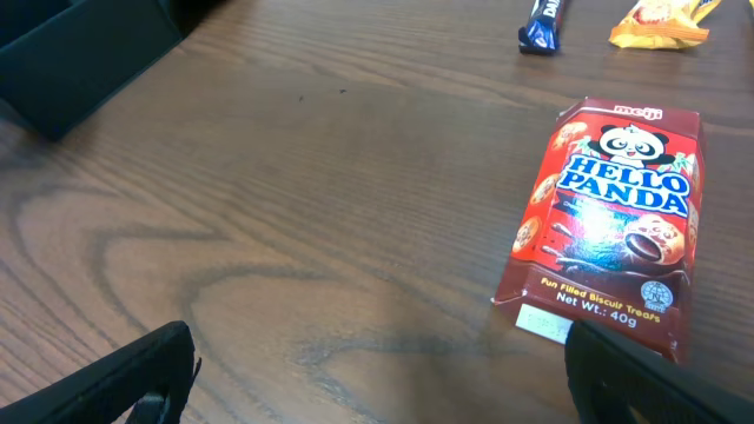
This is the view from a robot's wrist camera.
In the wrist camera frame, the gripper points at the yellow snack pack at pixel 657,25 by going up.
The forward distance from the fingertips along the gripper's pointing direction to the yellow snack pack at pixel 657,25 is 25.2 cm.
The left/right displacement of the yellow snack pack at pixel 657,25 relative to the tool tip is 21.6 cm to the right.
The Hello Panda box at pixel 601,265 is located 12.3 cm from the end effector's fingertips.
